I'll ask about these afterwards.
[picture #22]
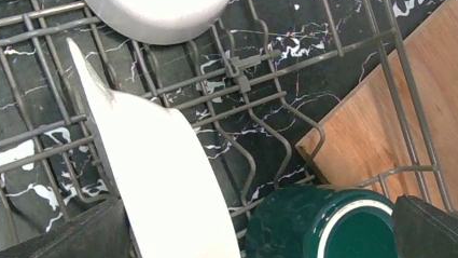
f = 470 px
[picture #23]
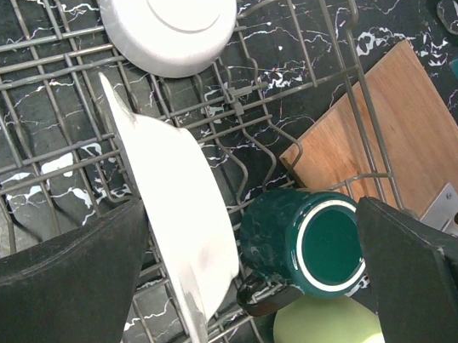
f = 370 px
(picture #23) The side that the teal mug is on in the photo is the right.
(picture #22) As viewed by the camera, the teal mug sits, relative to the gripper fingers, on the right.
